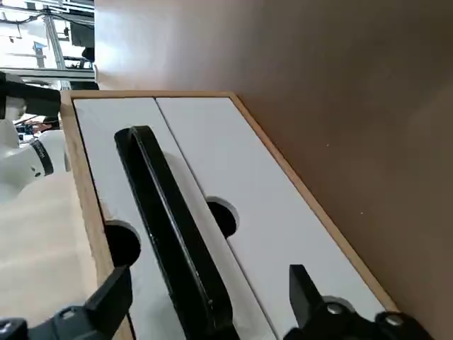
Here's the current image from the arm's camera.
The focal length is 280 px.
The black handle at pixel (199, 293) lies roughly 1.8 centimetres from the fingertips.
